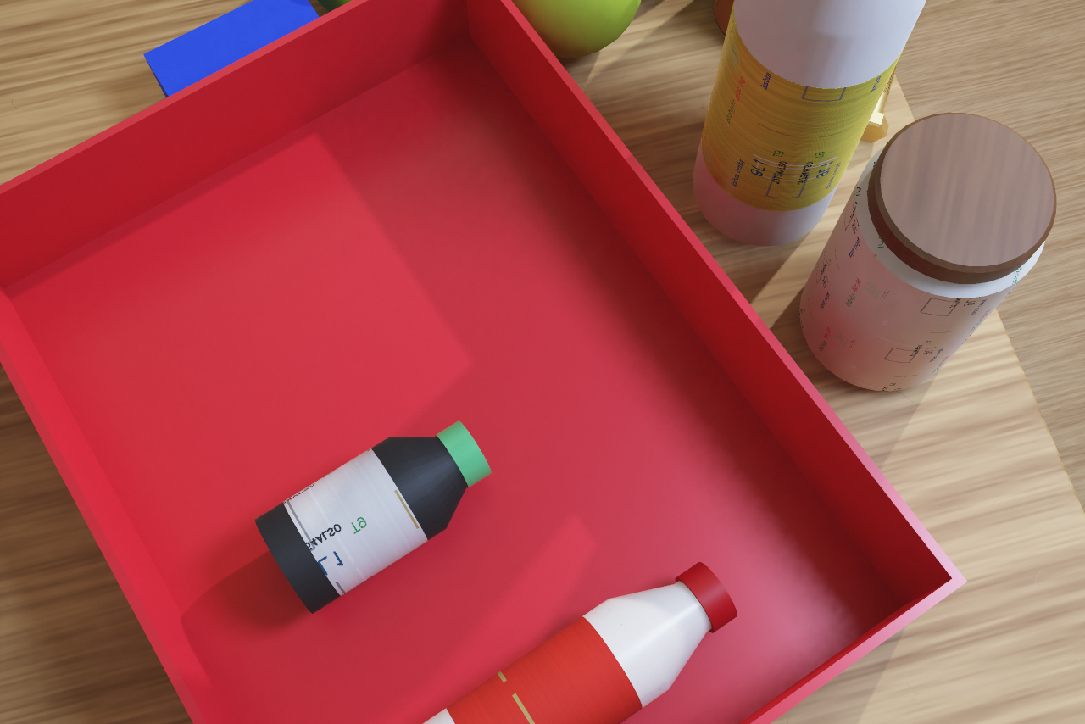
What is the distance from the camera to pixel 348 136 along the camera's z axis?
66.1 cm

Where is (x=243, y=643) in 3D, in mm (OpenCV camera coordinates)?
(-142, 134, 564)

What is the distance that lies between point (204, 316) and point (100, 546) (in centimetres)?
15.5

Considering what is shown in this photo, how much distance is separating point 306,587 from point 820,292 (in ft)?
0.916

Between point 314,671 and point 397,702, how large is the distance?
0.139 ft

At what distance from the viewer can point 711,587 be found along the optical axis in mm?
534

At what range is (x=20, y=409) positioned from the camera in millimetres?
608

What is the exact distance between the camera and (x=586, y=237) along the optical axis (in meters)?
0.639

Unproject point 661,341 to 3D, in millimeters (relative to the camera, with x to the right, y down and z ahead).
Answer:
(62, -11, 618)

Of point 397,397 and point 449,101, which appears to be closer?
point 397,397

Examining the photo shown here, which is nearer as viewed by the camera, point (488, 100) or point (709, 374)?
point (709, 374)

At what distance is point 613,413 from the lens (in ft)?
1.983

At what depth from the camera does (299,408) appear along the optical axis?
60.5 cm

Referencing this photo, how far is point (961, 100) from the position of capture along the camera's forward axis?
5.160 ft

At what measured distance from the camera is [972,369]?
0.617 metres

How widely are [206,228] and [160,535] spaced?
6.61 inches

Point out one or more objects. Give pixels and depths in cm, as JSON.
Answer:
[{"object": "jar", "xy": [926, 249], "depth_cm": 48.1}]

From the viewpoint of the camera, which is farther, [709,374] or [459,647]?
[709,374]
